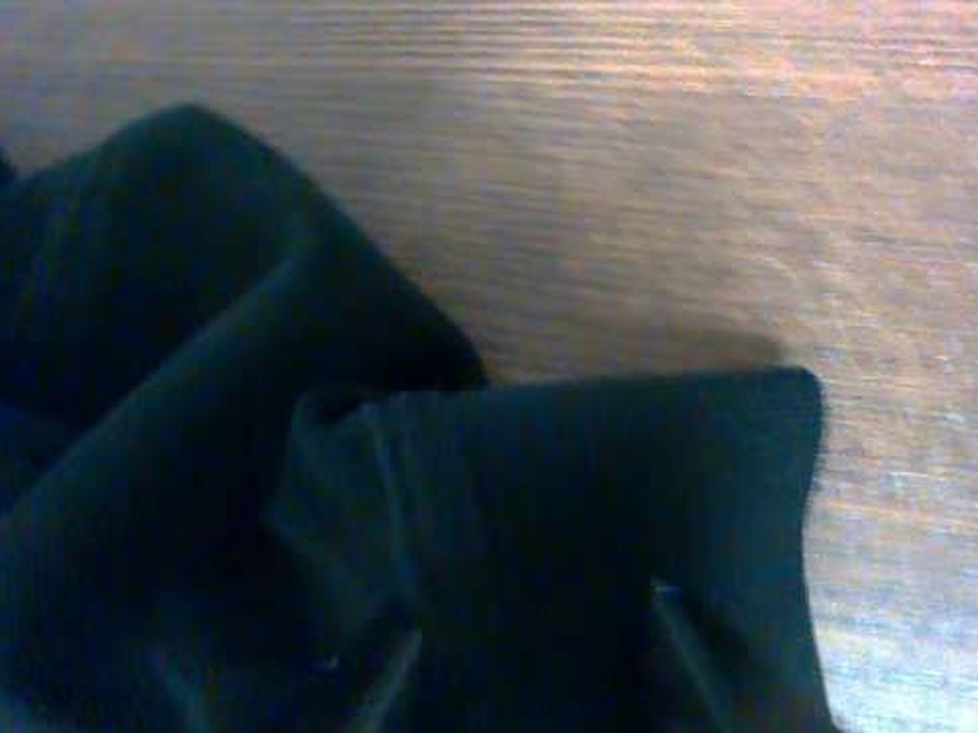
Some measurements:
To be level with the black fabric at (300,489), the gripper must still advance 1.8 cm.
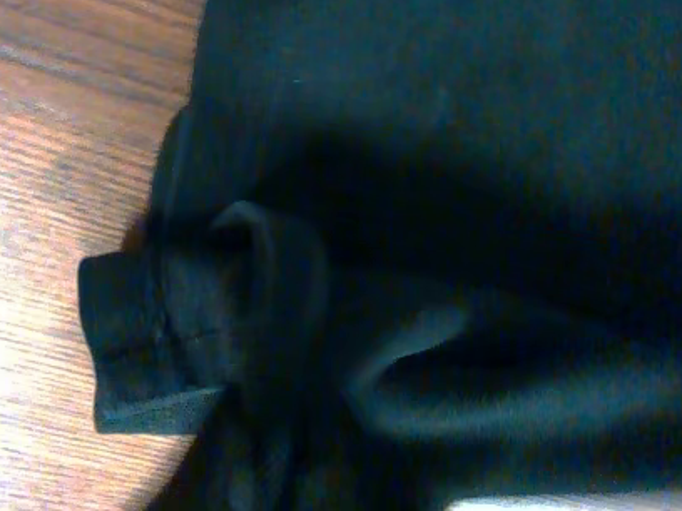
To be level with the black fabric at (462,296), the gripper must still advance 5.4 cm.
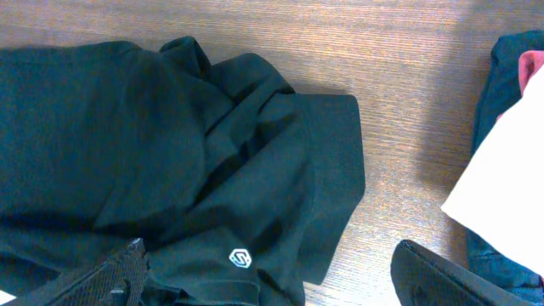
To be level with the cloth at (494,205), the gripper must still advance 10.2 cm.
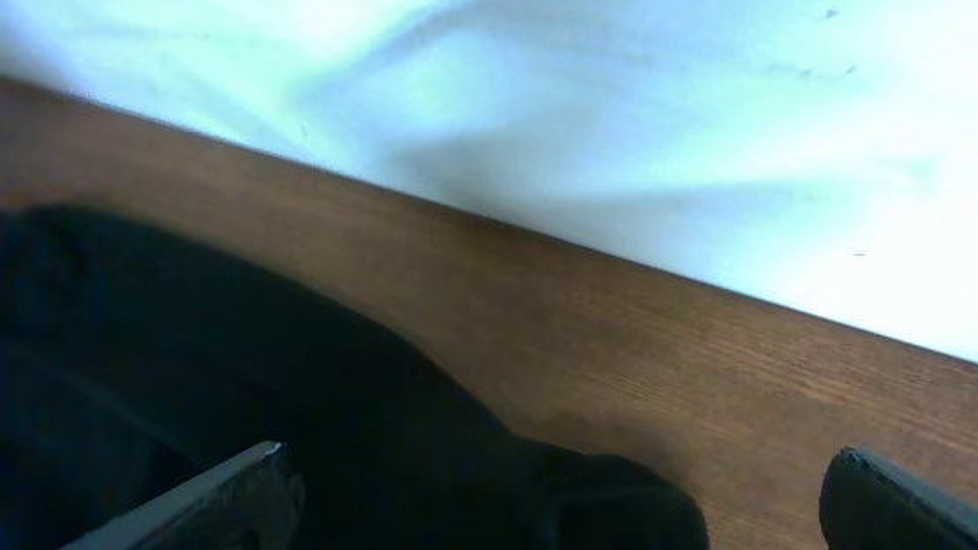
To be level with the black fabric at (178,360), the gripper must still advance 15.8 cm.
